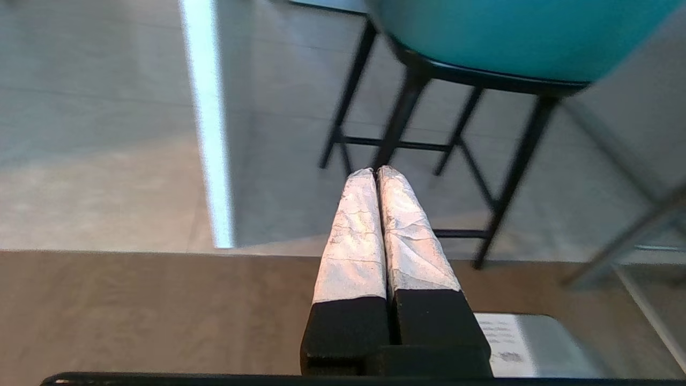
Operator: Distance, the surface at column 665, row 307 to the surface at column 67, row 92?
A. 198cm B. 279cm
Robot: A
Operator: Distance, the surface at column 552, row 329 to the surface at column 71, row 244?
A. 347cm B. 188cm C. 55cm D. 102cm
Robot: D
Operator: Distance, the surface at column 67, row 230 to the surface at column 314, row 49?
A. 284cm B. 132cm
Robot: B
